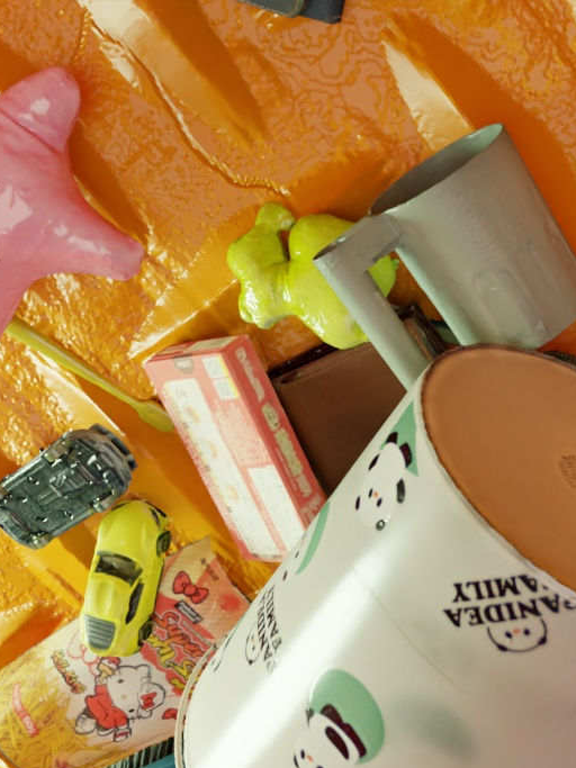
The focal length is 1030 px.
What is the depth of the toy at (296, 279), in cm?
58.7
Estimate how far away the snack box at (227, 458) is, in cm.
64.3
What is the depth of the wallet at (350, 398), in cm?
62.6
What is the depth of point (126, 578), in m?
0.67
